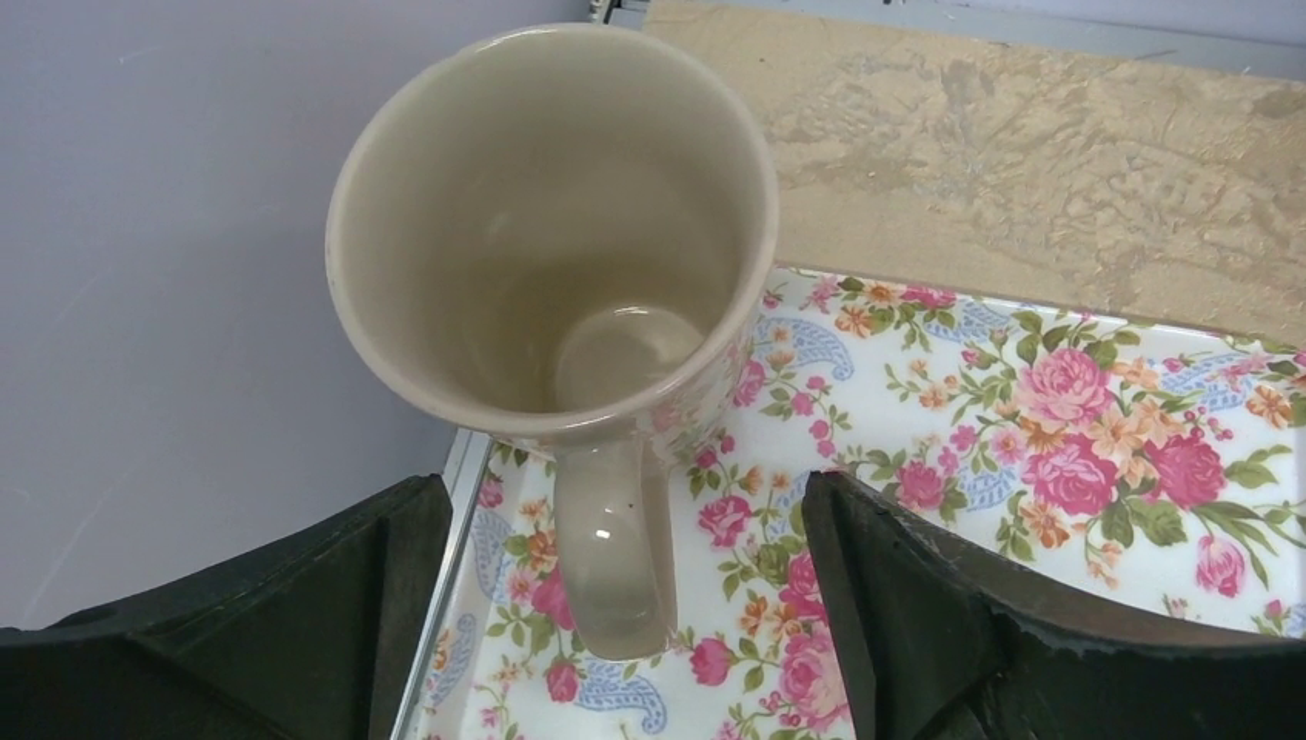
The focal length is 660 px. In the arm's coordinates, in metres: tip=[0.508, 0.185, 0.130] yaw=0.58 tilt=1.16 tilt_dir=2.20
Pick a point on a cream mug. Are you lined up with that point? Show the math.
Cream mug: at (550, 222)
Where the gripper would land if lowered straight down: (628, 488)
Error right in the picture ≈ -0.026 m
Error up in the picture ≈ 0.078 m
Picture right, in the arm's axes = (cos(yaw), sin(yaw)) = (cos(0.58), sin(0.58)) = (0.836, 0.548)
Picture up, in the arm's axes = (-sin(yaw), cos(yaw)) = (-0.548, 0.836)
Move = error right * picture right + error up * picture up = -0.026 * (0.836, 0.548) + 0.078 * (-0.548, 0.836) = (-0.064, 0.051) m
Target = tip + move = (0.508, 0.185) + (-0.064, 0.051) = (0.444, 0.236) m
Distance to move = sqrt((-0.064)^2 + 0.051^2) = 0.082 m
Lined up (within 0.02 m)? 0.082 >= 0.02, so no
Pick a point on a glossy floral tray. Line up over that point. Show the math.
Glossy floral tray: at (1081, 435)
Where the gripper would land if lowered straight down: (628, 488)
Error right in the picture ≈ 0.153 m
Error up in the picture ≈ 0.034 m
Picture right, in the arm's axes = (cos(yaw), sin(yaw)) = (cos(0.58), sin(0.58)) = (0.836, 0.548)
Picture up, in the arm's axes = (-sin(yaw), cos(yaw)) = (-0.548, 0.836)
Move = error right * picture right + error up * picture up = 0.153 * (0.836, 0.548) + 0.034 * (-0.548, 0.836) = (0.109, 0.112) m
Target = tip + move = (0.508, 0.185) + (0.109, 0.112) = (0.617, 0.297) m
Distance to move = sqrt(0.109^2 + 0.112^2) = 0.156 m
Already lined up (within 0.02 m)? 0.156 >= 0.02, so no
